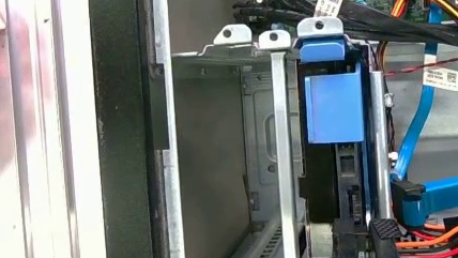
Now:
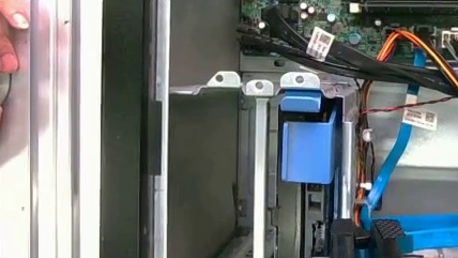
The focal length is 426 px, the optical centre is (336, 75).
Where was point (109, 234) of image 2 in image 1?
[115, 223]
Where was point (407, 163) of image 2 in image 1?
[428, 134]
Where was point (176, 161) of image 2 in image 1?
[182, 143]
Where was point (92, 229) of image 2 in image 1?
[93, 242]
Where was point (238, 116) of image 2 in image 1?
[241, 102]
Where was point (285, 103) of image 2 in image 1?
[305, 52]
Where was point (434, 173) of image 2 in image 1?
[457, 143]
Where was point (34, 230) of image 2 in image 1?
[29, 249]
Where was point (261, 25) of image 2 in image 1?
out of view
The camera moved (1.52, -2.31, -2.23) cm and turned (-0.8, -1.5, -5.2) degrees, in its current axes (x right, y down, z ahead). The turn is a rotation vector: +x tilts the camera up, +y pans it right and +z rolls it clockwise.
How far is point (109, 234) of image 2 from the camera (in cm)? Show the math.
Match in image 1: (115, 223)
Lens distortion: small
With the camera's turn undone = (115, 223) rotated by (0.8, 1.5, 5.2) degrees = (118, 195)
Parallax in y = 195 - 234 = -39 px
Pixels from centre = 195 - 75 = 120 px
Depth = (focal length * move down - pixels from centre * move ahead) / parallax = (426 * (-2.31) - 120 * (-2.23)) / (-39) = (-984.06 - (-267.6)) / (-39) = -716.46 / (-39) = 18.4 cm
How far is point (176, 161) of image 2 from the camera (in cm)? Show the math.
Match in image 1: (182, 143)
Lens distortion: small
With the camera's turn undone = (182, 143) rotated by (0.8, 1.5, 5.2) degrees = (190, 123)
Parallax in y = 123 - 161 = -38 px
Pixels from centre = 123 - 75 = 48 px
Depth = (focal length * move down - pixels from centre * move ahead) / parallax = (426 * (-2.31) - 48 * (-2.23)) / (-38) = (-984.06 - (-107.04)) / (-38) = -877.02 / (-38) = 23.1 cm
